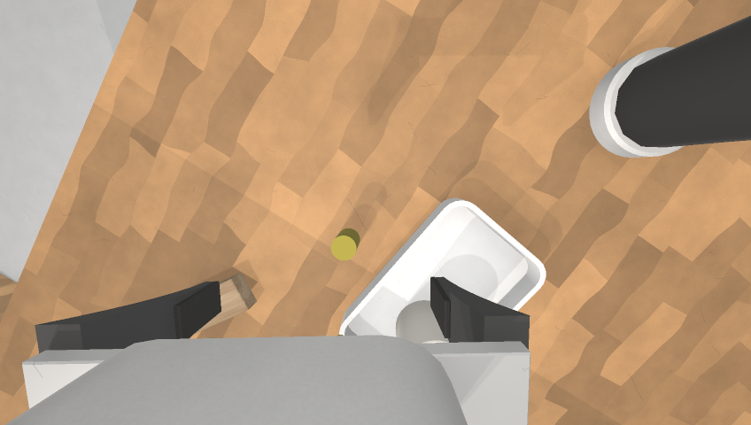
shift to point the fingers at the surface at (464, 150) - Right by 11.1 cm and up by 9.0 cm
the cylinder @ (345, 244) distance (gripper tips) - 10.5 cm
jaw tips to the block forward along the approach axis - 12.5 cm
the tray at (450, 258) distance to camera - 27.3 cm
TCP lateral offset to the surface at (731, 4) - Right by 33.5 cm
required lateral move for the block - Left
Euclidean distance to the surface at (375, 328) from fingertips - 17.1 cm
